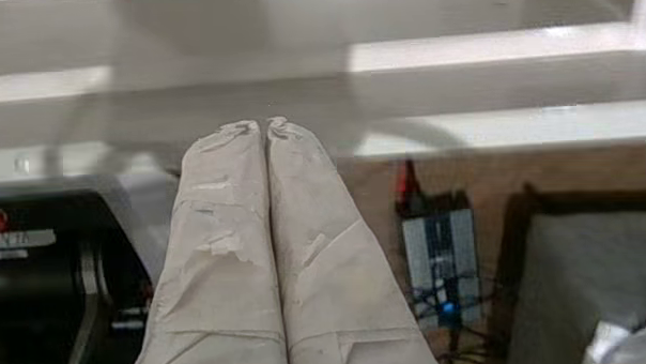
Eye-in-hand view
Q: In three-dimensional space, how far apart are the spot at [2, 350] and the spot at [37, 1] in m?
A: 0.528 metres
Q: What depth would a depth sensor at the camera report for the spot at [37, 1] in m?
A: 0.463 metres
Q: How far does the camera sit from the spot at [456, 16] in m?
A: 0.389 metres
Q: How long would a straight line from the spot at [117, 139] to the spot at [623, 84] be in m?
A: 0.233 metres
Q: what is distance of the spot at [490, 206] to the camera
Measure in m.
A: 1.078 metres
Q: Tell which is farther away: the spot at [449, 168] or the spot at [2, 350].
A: The spot at [449, 168]
